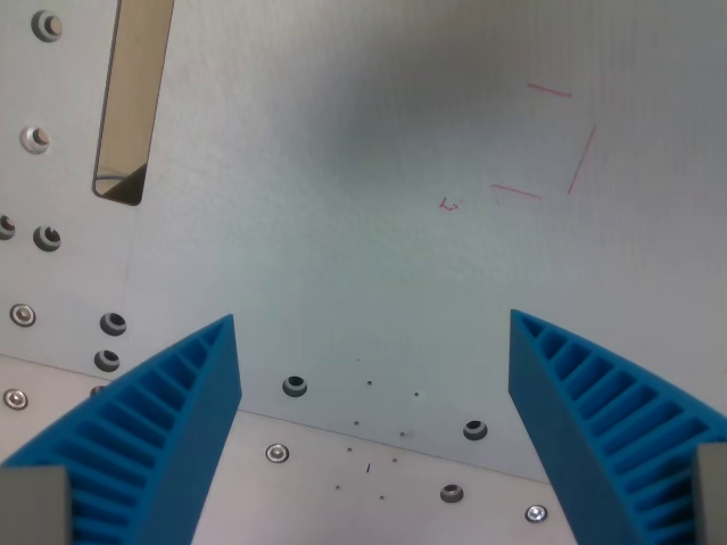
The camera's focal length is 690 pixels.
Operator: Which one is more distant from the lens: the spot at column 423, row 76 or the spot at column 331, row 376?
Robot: The spot at column 331, row 376.
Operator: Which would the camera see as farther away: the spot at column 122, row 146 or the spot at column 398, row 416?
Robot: The spot at column 398, row 416.
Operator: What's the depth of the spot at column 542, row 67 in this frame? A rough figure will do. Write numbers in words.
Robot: Forty-two centimetres.
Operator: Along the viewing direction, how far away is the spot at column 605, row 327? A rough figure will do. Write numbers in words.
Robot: Forty-nine centimetres.
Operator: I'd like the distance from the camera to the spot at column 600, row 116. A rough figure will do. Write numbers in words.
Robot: Forty-three centimetres.
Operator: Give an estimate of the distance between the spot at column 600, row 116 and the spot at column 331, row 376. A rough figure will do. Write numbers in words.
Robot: Twenty-five centimetres.
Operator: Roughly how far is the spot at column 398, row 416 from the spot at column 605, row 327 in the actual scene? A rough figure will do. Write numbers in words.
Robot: Sixteen centimetres.
